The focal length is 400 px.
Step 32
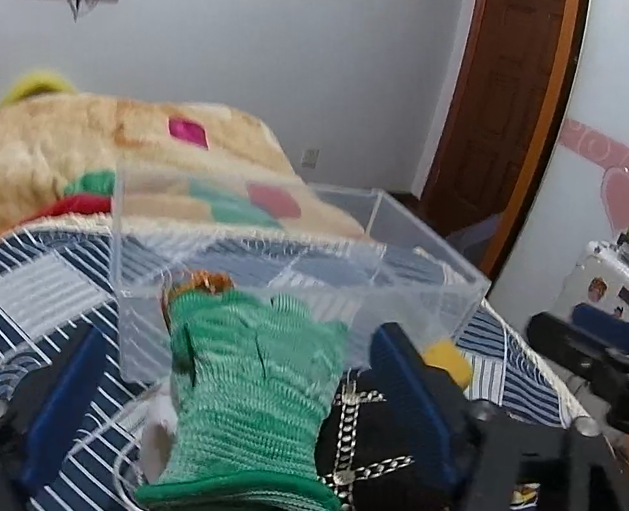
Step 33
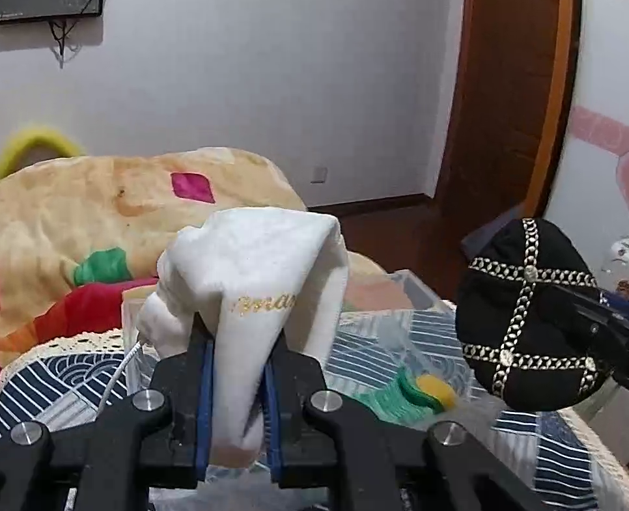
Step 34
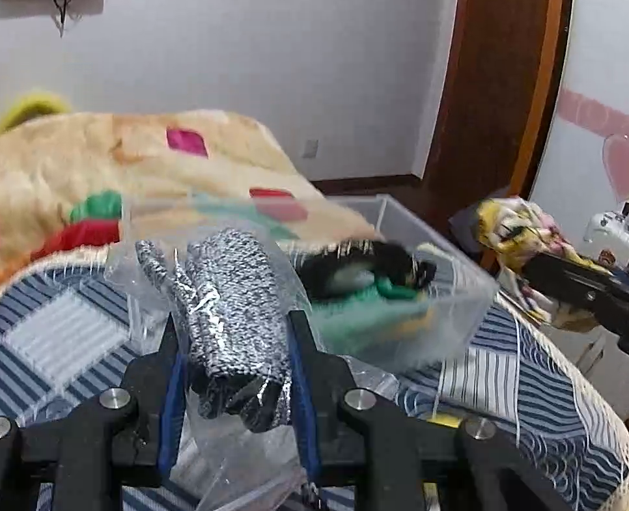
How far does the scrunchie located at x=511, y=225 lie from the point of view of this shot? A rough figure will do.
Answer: Approximately 19 cm.
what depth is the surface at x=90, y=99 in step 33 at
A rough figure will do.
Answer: Approximately 120 cm.
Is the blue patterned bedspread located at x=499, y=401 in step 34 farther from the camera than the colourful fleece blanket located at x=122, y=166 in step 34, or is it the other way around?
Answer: The colourful fleece blanket.
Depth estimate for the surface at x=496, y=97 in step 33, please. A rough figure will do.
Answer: Approximately 188 cm.
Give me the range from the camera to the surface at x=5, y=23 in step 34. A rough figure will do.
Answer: Approximately 90 cm.
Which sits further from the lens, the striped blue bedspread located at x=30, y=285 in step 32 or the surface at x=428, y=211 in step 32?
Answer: The surface at x=428, y=211 in step 32.
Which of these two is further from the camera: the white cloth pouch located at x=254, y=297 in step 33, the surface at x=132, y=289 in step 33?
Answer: The surface at x=132, y=289 in step 33.
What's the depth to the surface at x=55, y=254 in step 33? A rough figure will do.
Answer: Approximately 54 cm.
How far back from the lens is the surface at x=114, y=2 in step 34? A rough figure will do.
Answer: Approximately 110 cm.
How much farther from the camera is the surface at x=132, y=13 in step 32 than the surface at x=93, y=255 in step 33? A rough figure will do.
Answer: 61 cm.
